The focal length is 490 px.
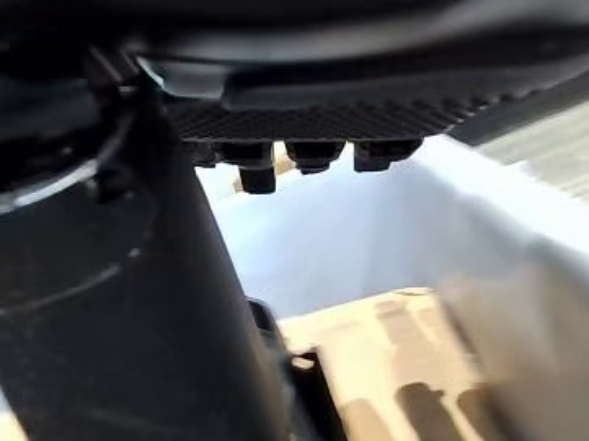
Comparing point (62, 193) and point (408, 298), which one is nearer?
point (62, 193)

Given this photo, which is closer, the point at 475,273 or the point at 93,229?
the point at 93,229

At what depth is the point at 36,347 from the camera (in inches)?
2.32

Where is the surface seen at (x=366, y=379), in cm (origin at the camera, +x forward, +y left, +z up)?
(22.8, -3.3, -7.4)

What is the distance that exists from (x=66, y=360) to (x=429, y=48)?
0.057 metres

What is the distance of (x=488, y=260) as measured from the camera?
7.36 inches

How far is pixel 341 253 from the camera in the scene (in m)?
0.295

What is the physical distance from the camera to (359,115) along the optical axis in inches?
2.77

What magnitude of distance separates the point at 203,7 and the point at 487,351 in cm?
19.0

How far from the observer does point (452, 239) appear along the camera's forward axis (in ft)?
0.722

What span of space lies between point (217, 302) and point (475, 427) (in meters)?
0.156

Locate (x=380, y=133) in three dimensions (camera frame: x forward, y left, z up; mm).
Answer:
(78, -13, 13)

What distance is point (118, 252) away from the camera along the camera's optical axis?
5.9cm

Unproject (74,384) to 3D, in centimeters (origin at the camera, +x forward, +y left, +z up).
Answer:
(6.1, 2.9, -2.1)

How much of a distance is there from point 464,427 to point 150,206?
173 millimetres

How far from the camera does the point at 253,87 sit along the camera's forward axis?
61 mm

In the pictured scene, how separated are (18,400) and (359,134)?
61 millimetres

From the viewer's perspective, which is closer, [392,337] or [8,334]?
[8,334]

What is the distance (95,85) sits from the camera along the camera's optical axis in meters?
0.059

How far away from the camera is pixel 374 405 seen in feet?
0.695
